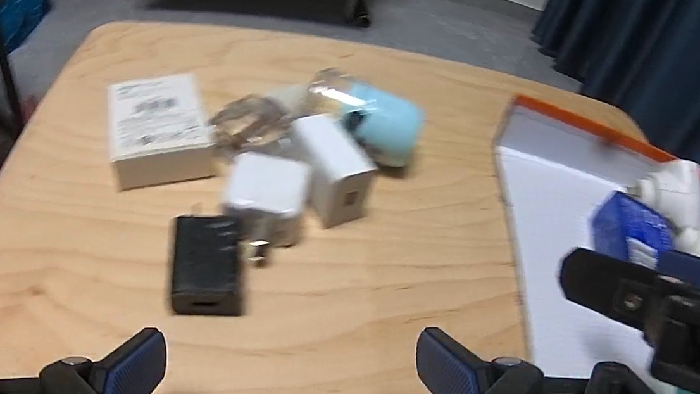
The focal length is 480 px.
Question: I'd like to know which is nearer the camera: the white box at (159, 128) or the black charger at (206, 263).
Answer: the black charger

Question: Give me the width of the white box at (159, 128), please.
Answer: 2.3 in

Question: How far away from the viewer does the wooden table at (346, 313) sit?
Answer: 9.3 in

